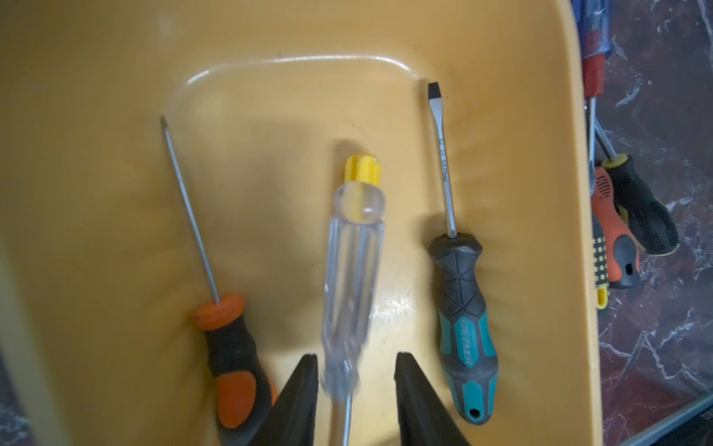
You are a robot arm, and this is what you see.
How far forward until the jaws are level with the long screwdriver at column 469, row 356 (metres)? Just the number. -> 0.024
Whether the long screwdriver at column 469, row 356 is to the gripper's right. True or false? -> true
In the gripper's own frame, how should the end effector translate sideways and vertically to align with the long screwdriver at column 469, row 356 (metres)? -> 0.059 to the right and 0.029 down
